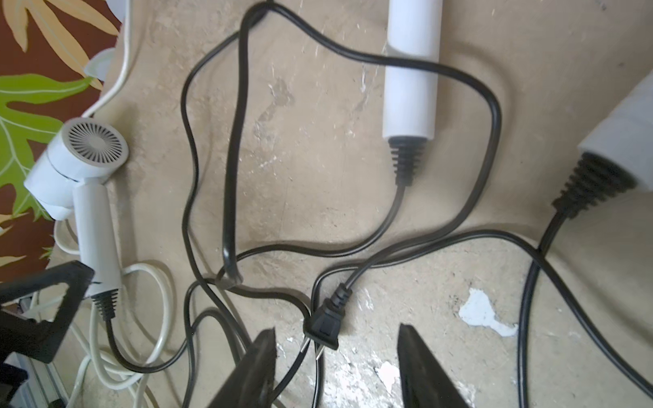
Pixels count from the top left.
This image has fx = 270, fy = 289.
Going straight from the spot at [273, 28] to the plug at [326, 323] covers 25.3 centimeters.
Going straight from the spot at [540, 269] to the spot at [380, 144] covers 12.1 centimeters.
Going straight from the spot at [571, 128] to the spot at [419, 292] covers 12.6 centimeters.
Going straight from the spot at [409, 360] to the spot at [18, 49] covers 59.8 centimeters.
The spot at [419, 292] sits deeper in the scene than the spot at [409, 360], by 10.2 centimeters.
Out of the plug at [326, 323] and the spot at [571, 128], the one further from the camera is the plug at [326, 323].
Seen from the camera, the spot at [18, 49] lies at a depth of 38.2 centimeters.
